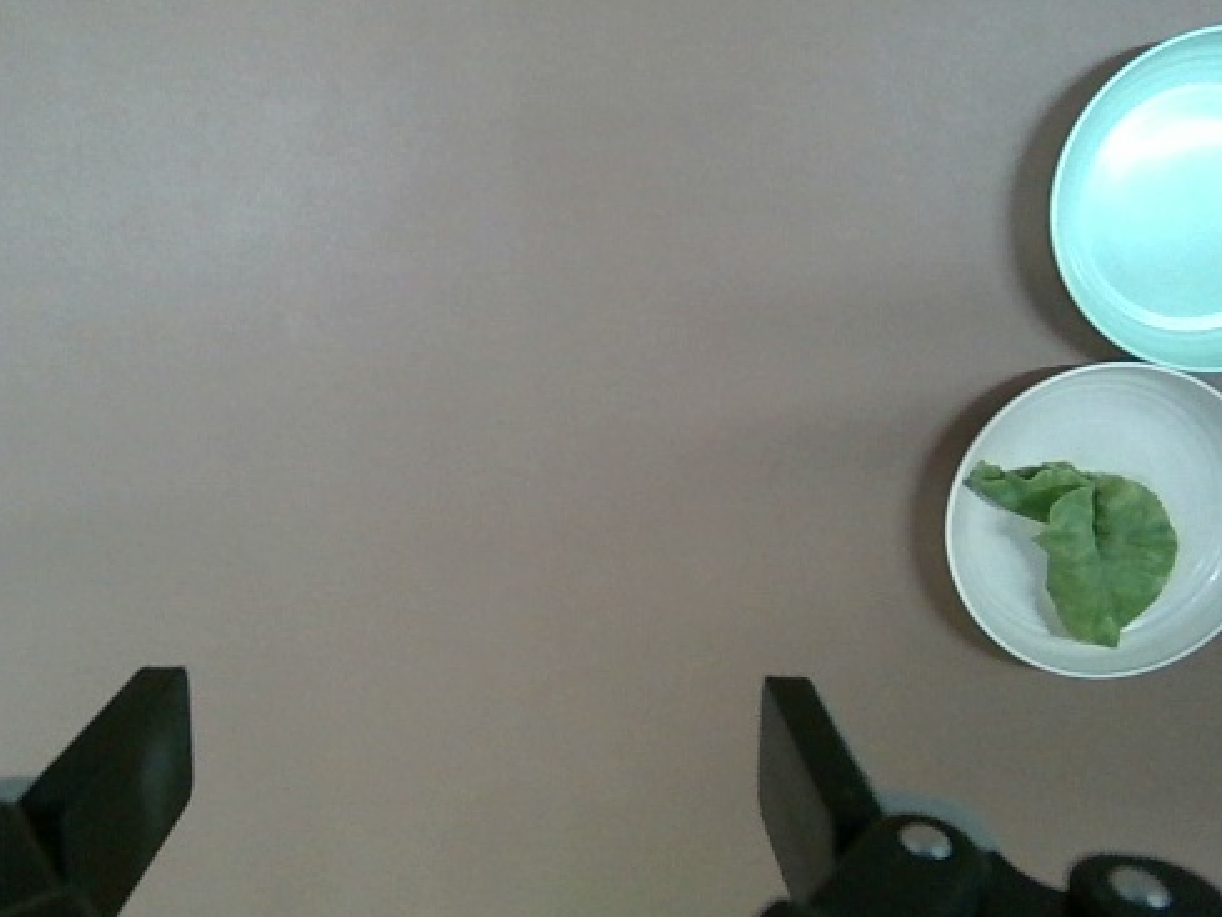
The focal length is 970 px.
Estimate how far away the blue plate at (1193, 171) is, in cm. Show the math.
Real size: about 19.5 cm
Edges: (1189, 33), (1189, 371)
Apparent size = 371 - 33 = 338 px
Distance from the camera = focal length * real size / apparent size = 970 * 19.5 / 338 = 56.0 cm
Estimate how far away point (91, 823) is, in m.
0.117
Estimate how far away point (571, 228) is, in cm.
58.8
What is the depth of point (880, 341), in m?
0.595
